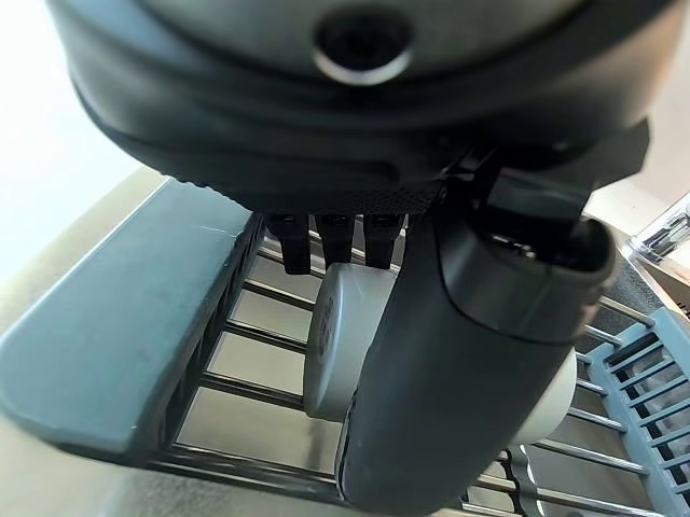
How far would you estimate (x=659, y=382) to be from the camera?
0.815ft

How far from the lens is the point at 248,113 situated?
2.08 inches

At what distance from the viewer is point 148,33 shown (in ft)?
0.154

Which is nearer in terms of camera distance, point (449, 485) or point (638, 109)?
point (638, 109)

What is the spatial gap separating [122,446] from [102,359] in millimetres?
19

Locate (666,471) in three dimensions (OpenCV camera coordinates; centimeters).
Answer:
(21.3, 13.9, 22.4)

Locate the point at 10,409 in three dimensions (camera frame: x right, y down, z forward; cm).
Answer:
(-6.5, 2.6, 6.0)

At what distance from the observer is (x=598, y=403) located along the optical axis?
0.277 metres

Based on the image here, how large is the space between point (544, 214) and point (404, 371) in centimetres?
4.1

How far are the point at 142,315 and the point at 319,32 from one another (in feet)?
0.246

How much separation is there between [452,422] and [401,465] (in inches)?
0.73

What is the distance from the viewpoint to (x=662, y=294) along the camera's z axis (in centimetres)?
27.9

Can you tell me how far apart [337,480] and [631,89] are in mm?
107

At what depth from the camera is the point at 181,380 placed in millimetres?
84

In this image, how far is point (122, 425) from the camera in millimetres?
66

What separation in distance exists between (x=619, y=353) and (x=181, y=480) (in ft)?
1.100

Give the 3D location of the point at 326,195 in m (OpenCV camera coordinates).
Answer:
(-0.008, -0.019, 0.080)

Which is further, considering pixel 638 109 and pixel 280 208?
pixel 280 208

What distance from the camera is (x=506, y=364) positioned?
6.3 centimetres

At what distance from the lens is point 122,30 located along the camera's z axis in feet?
0.154
